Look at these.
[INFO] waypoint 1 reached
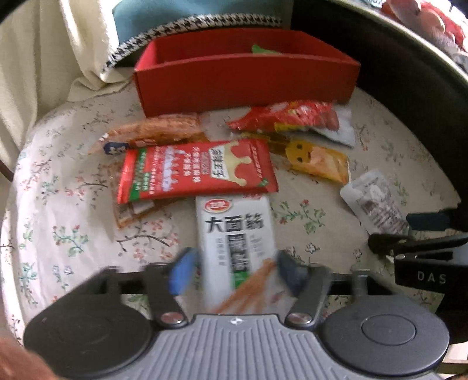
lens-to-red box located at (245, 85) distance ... 22.3 centimeters.
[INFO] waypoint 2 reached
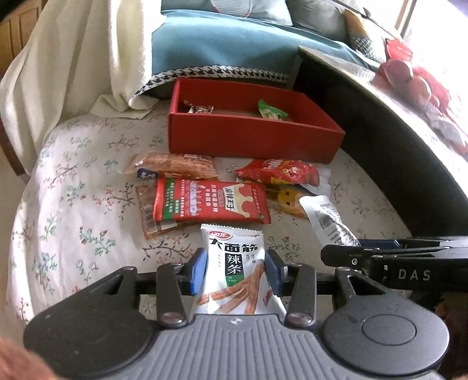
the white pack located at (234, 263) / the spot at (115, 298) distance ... 8.3 centimeters.
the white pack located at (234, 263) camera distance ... 13.6 centimeters.
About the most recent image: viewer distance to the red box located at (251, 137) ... 30.3 centimeters.
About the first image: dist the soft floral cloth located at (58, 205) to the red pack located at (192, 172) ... 15.6 centimeters.
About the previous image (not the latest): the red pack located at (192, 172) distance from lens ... 17.2 centimeters.
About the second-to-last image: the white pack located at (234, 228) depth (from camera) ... 16.2 centimeters.
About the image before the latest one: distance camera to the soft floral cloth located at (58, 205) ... 17.6 centimeters.
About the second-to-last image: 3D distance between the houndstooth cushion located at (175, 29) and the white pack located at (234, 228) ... 33.7 centimeters.
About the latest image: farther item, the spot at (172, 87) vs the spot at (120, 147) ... The spot at (172, 87).
